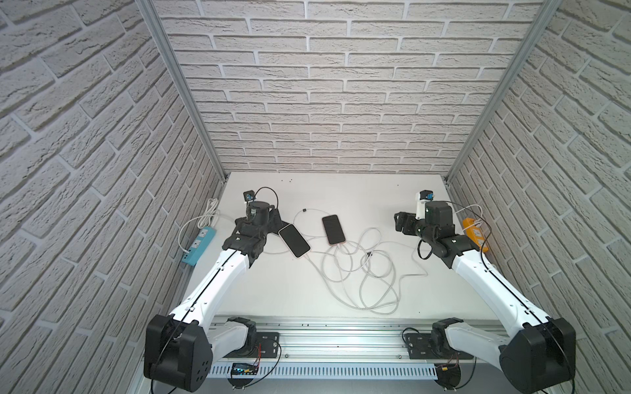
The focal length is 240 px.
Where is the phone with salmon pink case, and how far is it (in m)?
(335, 234), 0.991 m
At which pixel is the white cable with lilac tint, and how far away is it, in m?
(303, 209), 1.090 m
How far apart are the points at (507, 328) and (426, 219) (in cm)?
28.7
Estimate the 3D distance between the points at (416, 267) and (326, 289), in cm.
35.9
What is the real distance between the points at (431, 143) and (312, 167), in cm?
57.9
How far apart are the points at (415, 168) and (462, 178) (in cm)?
22.4
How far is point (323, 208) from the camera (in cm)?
109.5
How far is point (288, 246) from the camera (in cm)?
95.6
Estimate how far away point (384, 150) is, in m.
1.13
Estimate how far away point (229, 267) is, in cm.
51.5
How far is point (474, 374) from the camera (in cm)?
70.5
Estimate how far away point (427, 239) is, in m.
0.66
